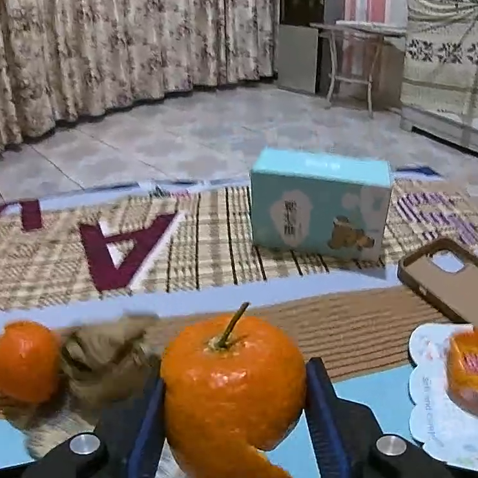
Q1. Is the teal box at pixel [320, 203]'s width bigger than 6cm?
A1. yes

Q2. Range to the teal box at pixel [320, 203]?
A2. approx. 29.9cm

